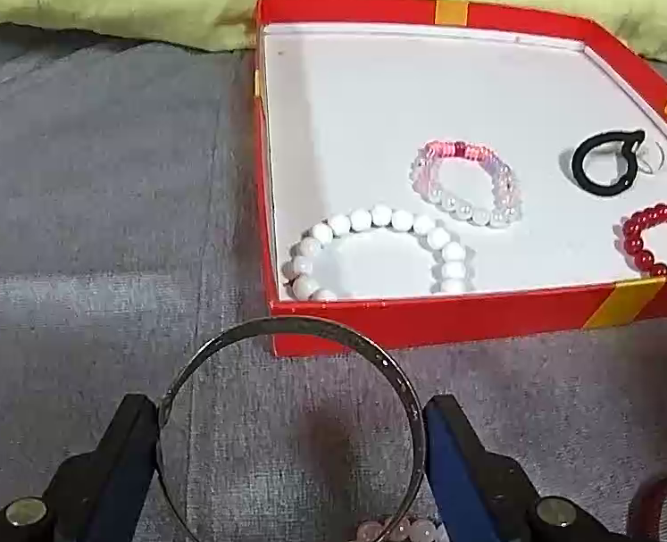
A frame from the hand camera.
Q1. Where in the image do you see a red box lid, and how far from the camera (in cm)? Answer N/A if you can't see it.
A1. (507,318), 19 cm

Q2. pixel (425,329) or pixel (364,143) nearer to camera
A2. Pixel (425,329)

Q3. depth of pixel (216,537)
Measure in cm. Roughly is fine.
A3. 14 cm

